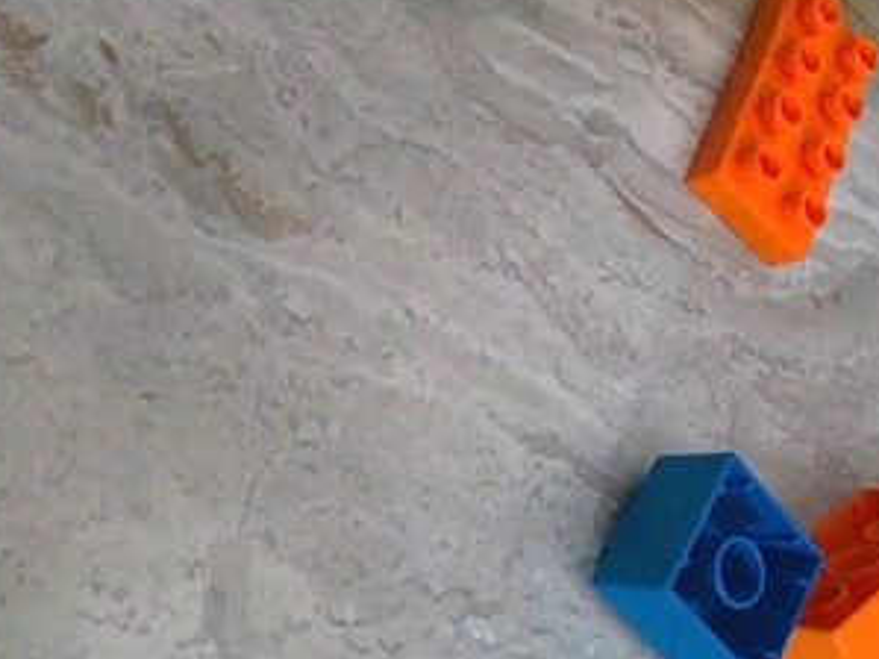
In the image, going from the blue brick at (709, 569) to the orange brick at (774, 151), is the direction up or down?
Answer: up
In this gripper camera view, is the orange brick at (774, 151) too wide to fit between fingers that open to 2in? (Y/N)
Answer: N.
